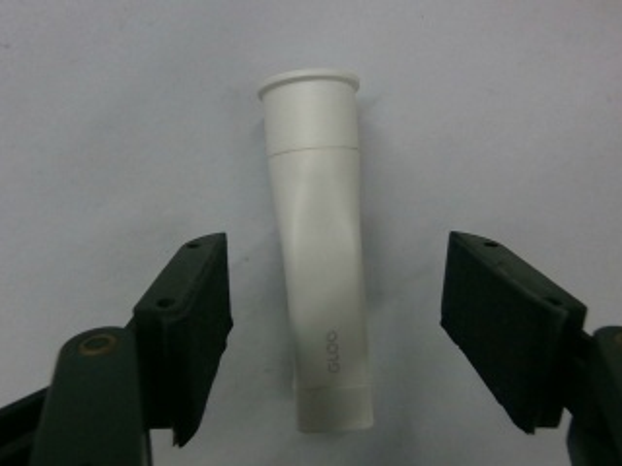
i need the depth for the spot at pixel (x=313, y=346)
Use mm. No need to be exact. 110 millimetres
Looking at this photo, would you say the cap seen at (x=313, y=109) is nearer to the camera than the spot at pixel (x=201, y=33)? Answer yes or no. yes
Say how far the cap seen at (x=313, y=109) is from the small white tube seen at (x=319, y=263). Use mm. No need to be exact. 39 millimetres
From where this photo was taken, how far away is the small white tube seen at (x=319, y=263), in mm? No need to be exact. 110 millimetres
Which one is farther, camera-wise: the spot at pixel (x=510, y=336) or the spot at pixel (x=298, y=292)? the spot at pixel (x=298, y=292)
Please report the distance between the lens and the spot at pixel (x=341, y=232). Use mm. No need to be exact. 110 millimetres
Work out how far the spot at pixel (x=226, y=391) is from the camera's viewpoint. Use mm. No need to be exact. 132 millimetres
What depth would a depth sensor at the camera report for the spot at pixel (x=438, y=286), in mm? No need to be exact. 130 millimetres
